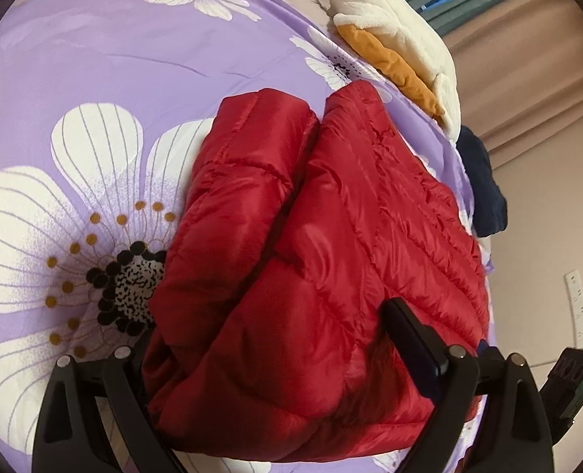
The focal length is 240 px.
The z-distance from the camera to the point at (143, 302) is 100 millimetres.
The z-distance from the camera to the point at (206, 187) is 89 millimetres.
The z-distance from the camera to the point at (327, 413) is 65 millimetres.
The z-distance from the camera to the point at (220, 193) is 86 millimetres.
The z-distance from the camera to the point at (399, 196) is 141 millimetres.
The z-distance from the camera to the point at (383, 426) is 82 millimetres.
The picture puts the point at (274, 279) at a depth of 73 millimetres.
